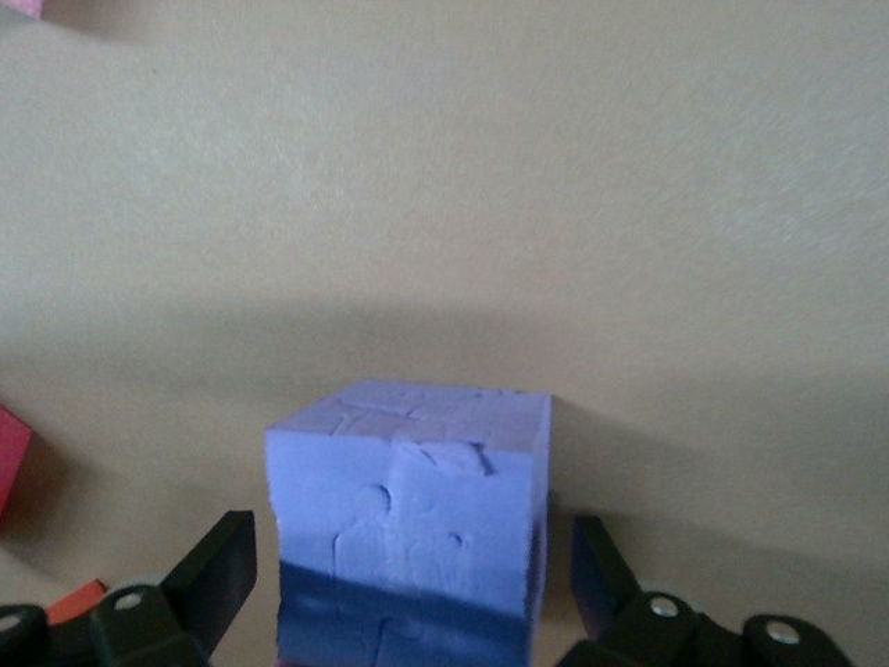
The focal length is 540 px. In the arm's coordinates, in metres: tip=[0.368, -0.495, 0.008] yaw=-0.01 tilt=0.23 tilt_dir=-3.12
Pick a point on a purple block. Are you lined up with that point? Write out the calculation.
Purple block: at (409, 485)
Where the gripper would land: (415, 543)
Error right in the picture ≈ 0.013 m
Error up in the picture ≈ 0.034 m
Picture right, in the arm's axes = (cos(yaw), sin(yaw)) = (cos(-0.01), sin(-0.01)) = (1.000, -0.010)
Picture up, in the arm's axes = (-sin(yaw), cos(yaw)) = (0.010, 1.000)
Move = error right · picture right + error up · picture up = 0.013 · (1.000, -0.010) + 0.034 · (0.010, 1.000) = (0.013, 0.034) m
New position = tip + move = (0.368, -0.495) + (0.013, 0.034) = (0.381, -0.461) m
Length of the move = √(0.013² + 0.034²) = 0.036 m
Lined up (within 0.02 m)? 0.036 ≥ 0.02, so no
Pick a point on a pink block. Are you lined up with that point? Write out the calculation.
Pink block: at (14, 430)
Where the gripper would land: (415, 543)
Error right in the picture ≈ -0.168 m
Error up in the picture ≈ 0.024 m
Picture right, in the arm's axes = (cos(yaw), sin(yaw)) = (cos(-0.01), sin(-0.01)) = (1.000, -0.010)
Picture up, in the arm's axes = (-sin(yaw), cos(yaw)) = (0.010, 1.000)
Move = error right · picture right + error up · picture up = -0.168 · (1.000, -0.010) + 0.024 · (0.010, 1.000) = (-0.168, 0.026) m
New position = tip + move = (0.368, -0.495) + (-0.168, 0.026) = (0.200, -0.469) m
Length of the move = √((-0.168)² + 0.026²) = 0.170 m
Lined up (within 0.02 m)? 0.170 ≥ 0.02, so no
